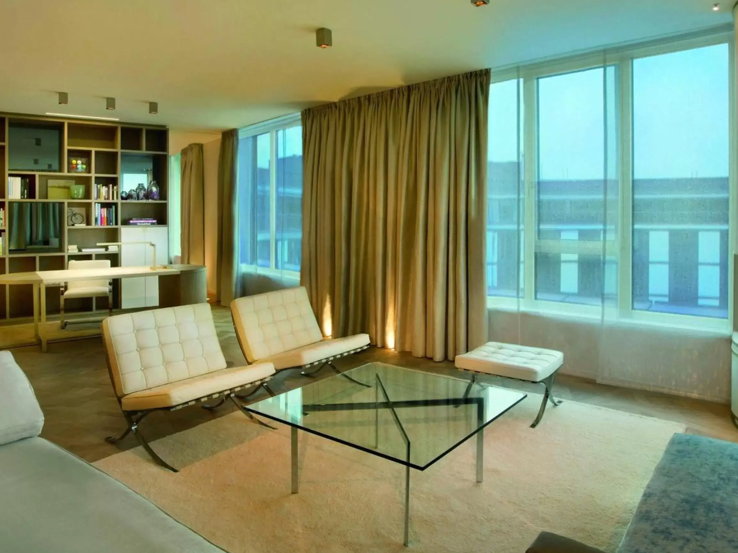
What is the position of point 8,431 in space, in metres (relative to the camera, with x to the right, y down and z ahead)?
(-1.35, 0.58, 1.94)

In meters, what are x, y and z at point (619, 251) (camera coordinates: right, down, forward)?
(1.89, -0.19, 4.02)

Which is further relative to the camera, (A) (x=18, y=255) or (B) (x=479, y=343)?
(A) (x=18, y=255)

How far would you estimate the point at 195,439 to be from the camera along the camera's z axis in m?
3.04

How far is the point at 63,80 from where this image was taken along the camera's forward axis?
189 inches

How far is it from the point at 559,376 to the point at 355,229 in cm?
246

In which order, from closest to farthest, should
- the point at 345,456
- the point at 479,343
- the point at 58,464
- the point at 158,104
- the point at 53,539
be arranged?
the point at 53,539 → the point at 58,464 → the point at 345,456 → the point at 479,343 → the point at 158,104

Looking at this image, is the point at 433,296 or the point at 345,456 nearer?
the point at 345,456

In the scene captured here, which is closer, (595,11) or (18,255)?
(595,11)

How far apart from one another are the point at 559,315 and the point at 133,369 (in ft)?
10.7

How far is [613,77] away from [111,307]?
248 inches

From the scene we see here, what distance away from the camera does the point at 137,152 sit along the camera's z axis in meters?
7.17

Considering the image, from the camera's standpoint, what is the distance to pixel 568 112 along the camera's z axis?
427cm

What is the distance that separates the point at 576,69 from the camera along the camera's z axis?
4.22 m

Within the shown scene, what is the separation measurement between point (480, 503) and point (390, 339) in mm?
2932

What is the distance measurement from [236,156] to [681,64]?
221 inches

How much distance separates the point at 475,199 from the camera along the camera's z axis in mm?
4567

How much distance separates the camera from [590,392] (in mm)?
3941

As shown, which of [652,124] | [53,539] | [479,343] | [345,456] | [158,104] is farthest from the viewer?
[158,104]

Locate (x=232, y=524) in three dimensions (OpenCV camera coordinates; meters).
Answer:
(-0.56, 1.02, 2.17)

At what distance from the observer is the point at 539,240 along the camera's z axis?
4.45 m

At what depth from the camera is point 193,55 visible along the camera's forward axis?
13.5 ft

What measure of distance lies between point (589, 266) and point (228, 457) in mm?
3059
